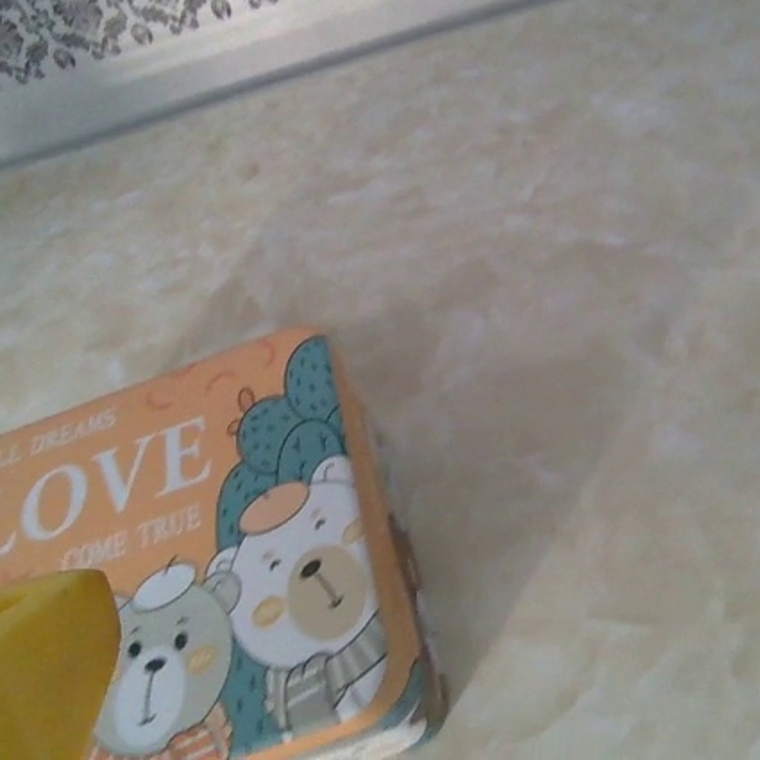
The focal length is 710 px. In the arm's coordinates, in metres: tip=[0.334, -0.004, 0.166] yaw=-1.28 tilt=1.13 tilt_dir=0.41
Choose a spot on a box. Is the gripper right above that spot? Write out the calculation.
Box: pixel (158, 565)
Spot straight below the gripper: below the picture
Gap right in the picture ~ -0.111 m
Gap up in the picture ~ 0.045 m
Picture right, in the arm's axes = (cos(yaw), sin(yaw)) = (cos(-1.28), sin(-1.28)) = (0.287, -0.958)
Picture up, in the arm's axes = (-sin(yaw), cos(yaw)) = (0.958, 0.287)
Move = gap right * picture right + gap up * picture up = -0.111 * (0.287, -0.958) + 0.045 * (0.958, 0.287) = (0.011, 0.119) m
Target = tip + move = (0.334, -0.004) + (0.011, 0.119) = (0.345, 0.115) m
Distance to move = sqrt(0.011**2 + 0.119**2) = 0.120 m
Lined up (within 0.02 m)? 0.120 >= 0.02, so no
